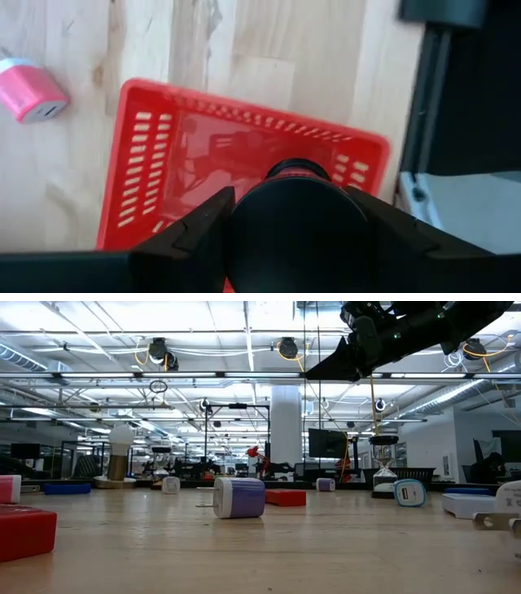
distance from the black round roll near (297, 207) to the basket near (163, 155) is roughly 13.7 cm
distance from pixel (27, 142) to pixel (70, 127) is roughly 3.7 cm
distance from pixel (61, 144) to pixel (168, 18) is roughly 12.6 cm
